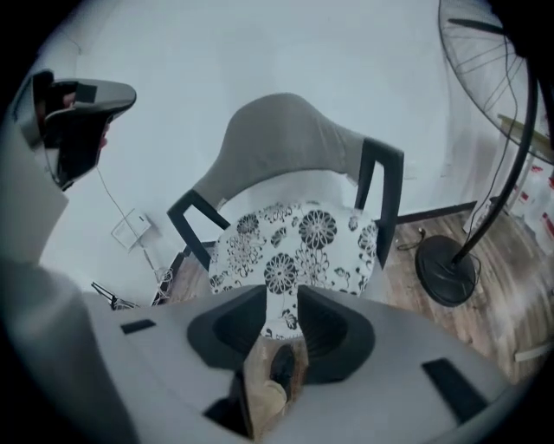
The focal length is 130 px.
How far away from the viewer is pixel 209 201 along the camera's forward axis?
1.302 ft

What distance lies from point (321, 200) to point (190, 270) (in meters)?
1.257

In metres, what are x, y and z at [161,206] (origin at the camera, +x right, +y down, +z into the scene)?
(-0.915, -0.107, 0.804)

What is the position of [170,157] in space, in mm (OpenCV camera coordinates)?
(-614, -357, 568)

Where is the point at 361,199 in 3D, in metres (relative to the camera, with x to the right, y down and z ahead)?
(0.206, -0.053, 0.298)

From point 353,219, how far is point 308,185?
0.404 metres

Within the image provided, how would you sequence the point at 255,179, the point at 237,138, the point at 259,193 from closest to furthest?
the point at 237,138 < the point at 255,179 < the point at 259,193

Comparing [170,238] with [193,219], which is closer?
[193,219]

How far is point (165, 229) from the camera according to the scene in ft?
3.172

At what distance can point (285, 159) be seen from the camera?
0.423m

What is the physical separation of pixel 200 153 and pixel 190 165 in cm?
9.9

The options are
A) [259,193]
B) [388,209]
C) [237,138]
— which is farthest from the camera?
[259,193]

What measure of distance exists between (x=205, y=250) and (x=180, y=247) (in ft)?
3.575

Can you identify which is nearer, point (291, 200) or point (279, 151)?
point (279, 151)

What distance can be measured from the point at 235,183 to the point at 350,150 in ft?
1.207

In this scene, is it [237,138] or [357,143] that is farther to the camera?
[237,138]

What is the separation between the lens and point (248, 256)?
0.990ft

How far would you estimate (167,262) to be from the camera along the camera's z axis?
38.75 inches

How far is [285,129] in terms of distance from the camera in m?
0.369

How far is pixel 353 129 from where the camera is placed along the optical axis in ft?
1.370

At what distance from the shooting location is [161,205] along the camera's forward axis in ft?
2.601

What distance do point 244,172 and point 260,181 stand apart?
69 mm

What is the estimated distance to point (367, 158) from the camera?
21.8 centimetres
